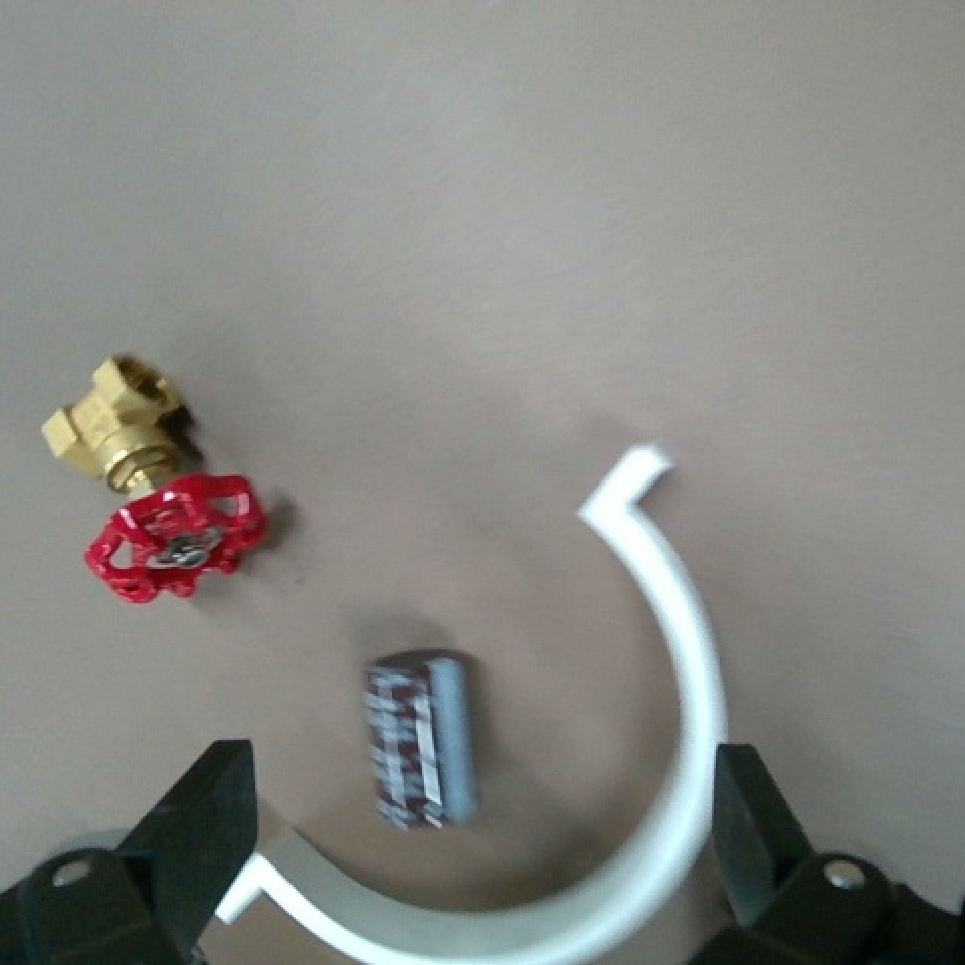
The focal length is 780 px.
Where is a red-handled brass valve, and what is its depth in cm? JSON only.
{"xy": [157, 515], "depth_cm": 21.8}
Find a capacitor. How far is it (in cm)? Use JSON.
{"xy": [421, 736], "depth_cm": 22.9}
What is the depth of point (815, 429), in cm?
22.8
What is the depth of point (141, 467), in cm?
24.0
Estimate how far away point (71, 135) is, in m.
0.263
